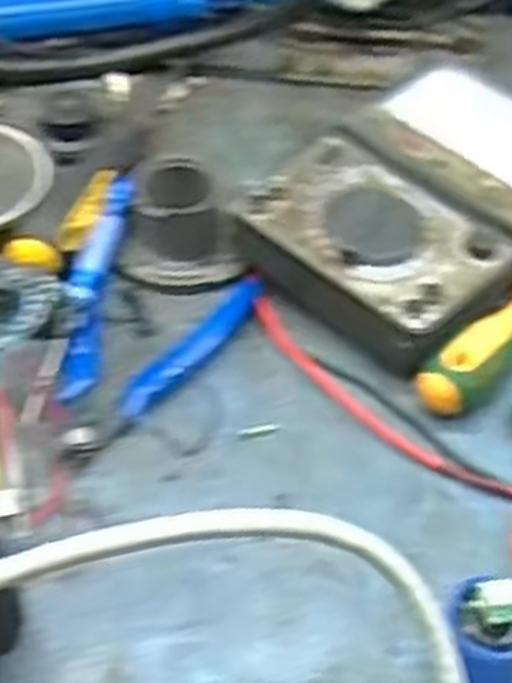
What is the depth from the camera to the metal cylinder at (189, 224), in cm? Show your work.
Edge pixels: (181, 155), (181, 293)
Real span across the line of sight ~ 6.3 cm
Span in pixels = 293 - 155 = 138 px
Focal length ~ 1100 px
Depth = focal length * real span / span in pixels = 1100 * 6.3 / 138 = 50.2 cm
